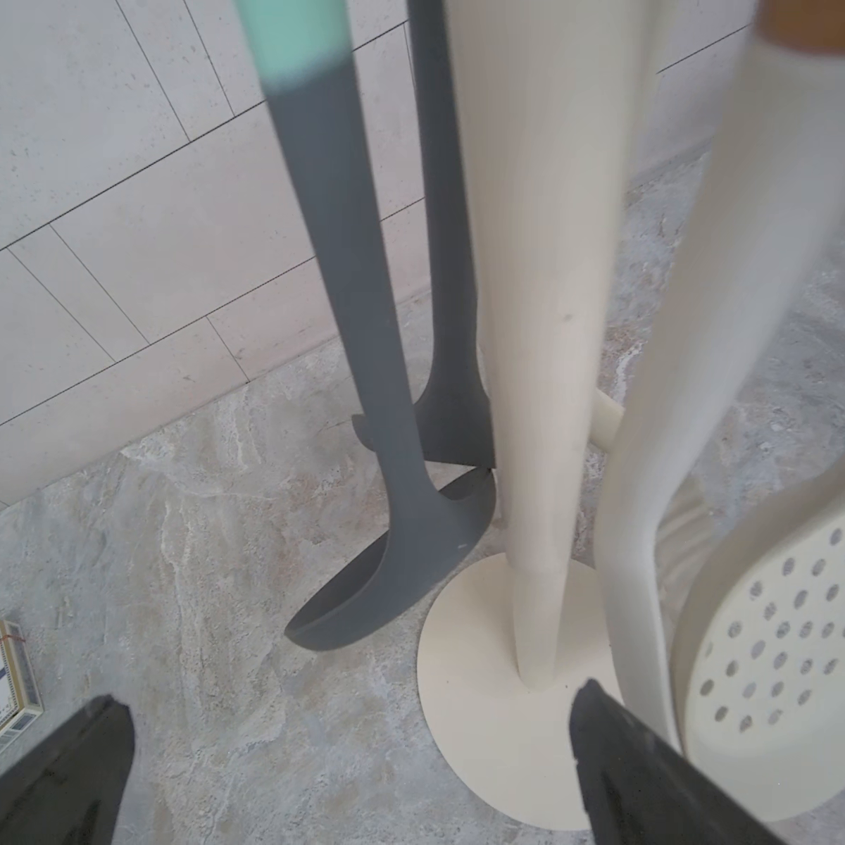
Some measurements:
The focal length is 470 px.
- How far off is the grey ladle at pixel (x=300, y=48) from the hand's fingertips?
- Approx. 4.1 inches
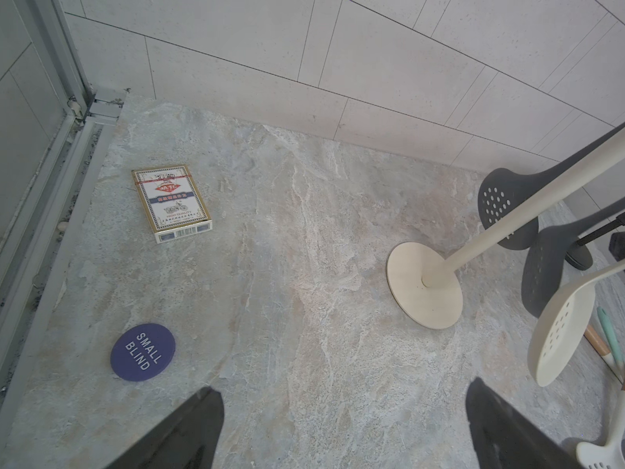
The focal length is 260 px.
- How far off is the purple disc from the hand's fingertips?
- Approx. 9.3 inches
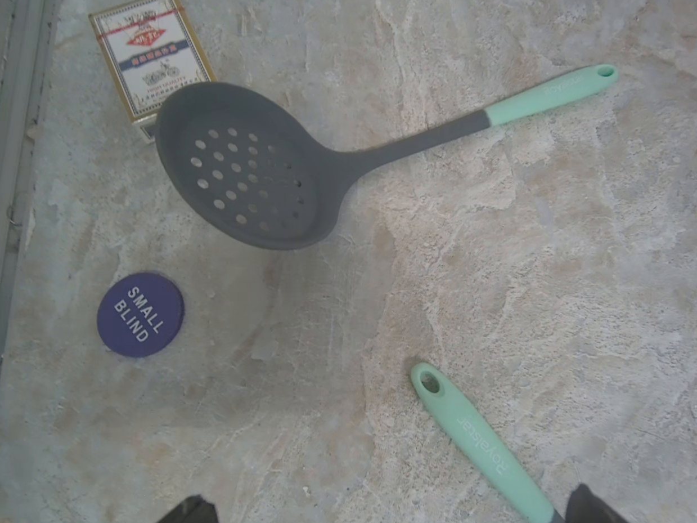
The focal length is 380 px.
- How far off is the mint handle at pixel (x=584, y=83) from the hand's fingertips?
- Approx. 11.7 inches
